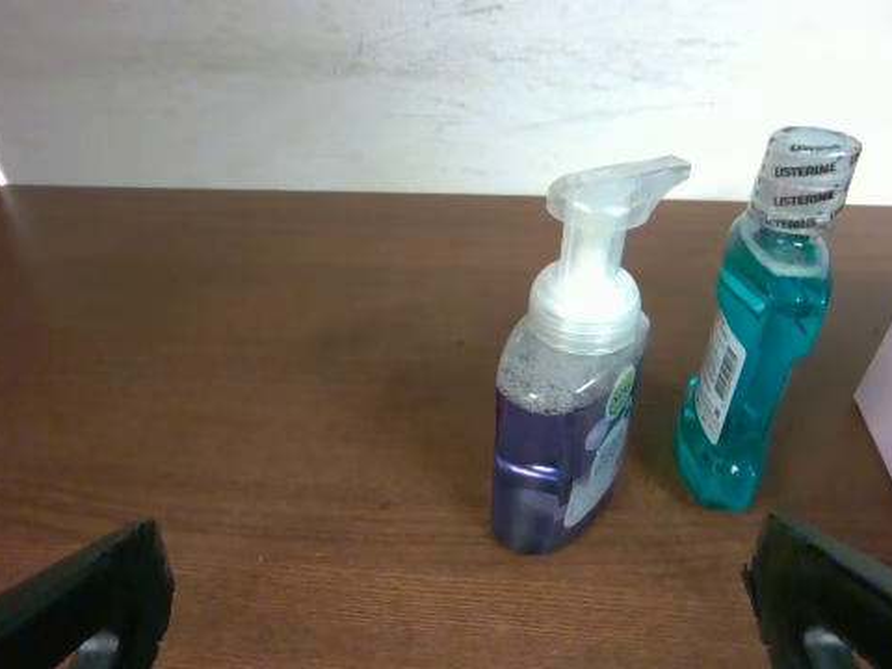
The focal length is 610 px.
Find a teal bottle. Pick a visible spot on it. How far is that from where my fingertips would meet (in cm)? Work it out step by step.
Where the fingertips would meet: pixel (462, 549), depth ~ 9.5 cm
Teal bottle: pixel (775, 270), depth ~ 23.2 cm
Ahead = object depth - fingertip depth = 23.2 - 9.5 = 13.7 cm
Right of the fingertips ~ 12.0 cm
Down from the fingertips ~ -5.9 cm
Total distance = sqrt(ahead**2 + right**2 + down**2) = sqrt(13.7**2 + 12.0**2 + (-5.9)**2) = 19.1 cm
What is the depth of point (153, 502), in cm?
30.0
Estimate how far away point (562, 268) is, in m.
0.22
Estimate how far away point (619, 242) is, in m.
0.21
